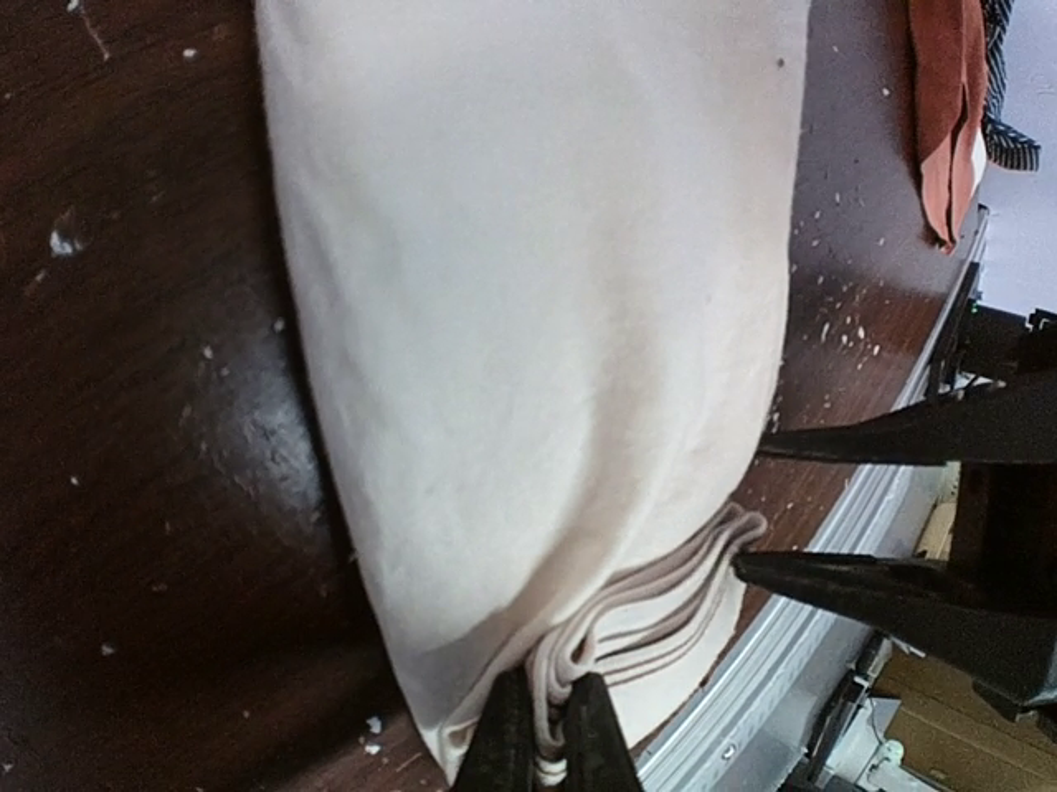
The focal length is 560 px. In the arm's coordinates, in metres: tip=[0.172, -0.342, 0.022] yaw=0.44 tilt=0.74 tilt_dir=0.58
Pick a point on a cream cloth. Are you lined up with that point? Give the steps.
Cream cloth: pixel (534, 193)
Going straight down, the gripper lands at: (498, 653)
Gap right in the picture ≈ 0.001 m
Gap up in the picture ≈ 0.085 m
Picture right, in the arm's axes = (cos(yaw), sin(yaw)) = (cos(0.44), sin(0.44)) = (0.905, 0.426)
Picture up, in the arm's axes = (-sin(yaw), cos(yaw)) = (-0.426, 0.905)
Move = gap right · picture right + gap up · picture up = 0.001 · (0.905, 0.426) + 0.085 · (-0.426, 0.905) = (-0.035, 0.077) m
New position = tip + move = (0.172, -0.342) + (-0.035, 0.077) = (0.137, -0.265) m
Length of the move = √((-0.035)² + 0.077²) = 0.085 m
Lined up (within 0.02 m)? 0.085 ≥ 0.02, so no
